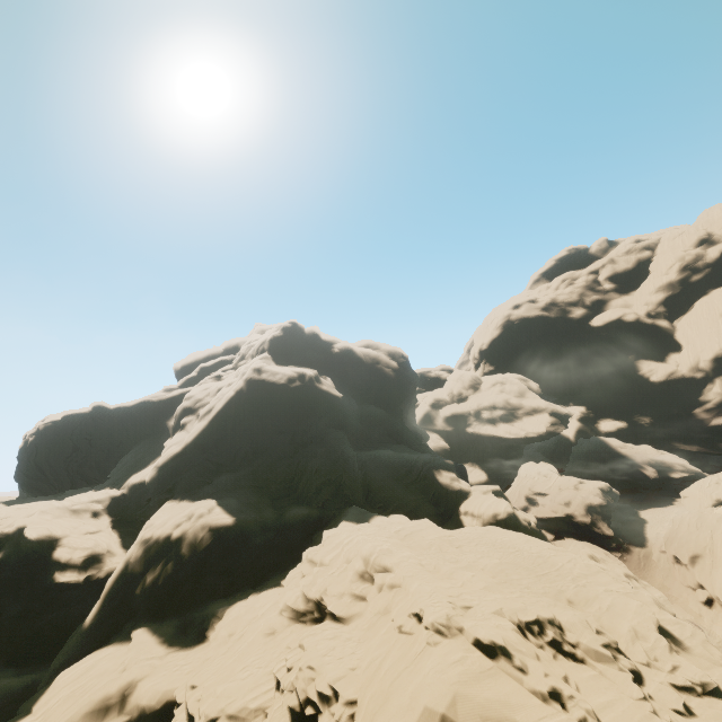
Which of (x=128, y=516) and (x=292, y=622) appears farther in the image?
(x=128, y=516)

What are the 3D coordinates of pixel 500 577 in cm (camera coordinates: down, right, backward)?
(1526, 984, -2550)

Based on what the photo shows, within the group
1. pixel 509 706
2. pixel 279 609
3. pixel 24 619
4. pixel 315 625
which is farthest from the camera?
pixel 24 619

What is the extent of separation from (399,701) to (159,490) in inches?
1334

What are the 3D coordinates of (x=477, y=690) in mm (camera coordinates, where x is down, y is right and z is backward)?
(13461, 4763, -14727)

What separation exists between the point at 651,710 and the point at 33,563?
42479 millimetres

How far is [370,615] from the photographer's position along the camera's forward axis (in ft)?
70.5

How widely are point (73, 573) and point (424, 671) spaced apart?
30.0 metres

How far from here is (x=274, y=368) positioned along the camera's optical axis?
169ft

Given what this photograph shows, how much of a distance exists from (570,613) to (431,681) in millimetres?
11171

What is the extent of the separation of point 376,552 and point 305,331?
47.8 m

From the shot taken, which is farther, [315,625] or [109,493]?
[109,493]

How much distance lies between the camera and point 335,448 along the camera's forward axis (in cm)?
4572

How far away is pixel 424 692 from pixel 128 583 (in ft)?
89.3

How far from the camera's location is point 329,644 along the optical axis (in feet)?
63.2

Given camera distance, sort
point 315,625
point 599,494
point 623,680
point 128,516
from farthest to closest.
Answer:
point 599,494 > point 128,516 > point 315,625 > point 623,680

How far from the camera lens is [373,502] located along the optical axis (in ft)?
144

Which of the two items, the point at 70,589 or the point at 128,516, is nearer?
the point at 70,589

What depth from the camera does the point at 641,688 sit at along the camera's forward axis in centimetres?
1731

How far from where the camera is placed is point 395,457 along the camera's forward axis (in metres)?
51.7

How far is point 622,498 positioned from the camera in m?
65.8

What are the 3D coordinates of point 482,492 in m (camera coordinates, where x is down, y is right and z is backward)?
(16.68, 15.39, -45.81)

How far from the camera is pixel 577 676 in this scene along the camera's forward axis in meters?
17.3
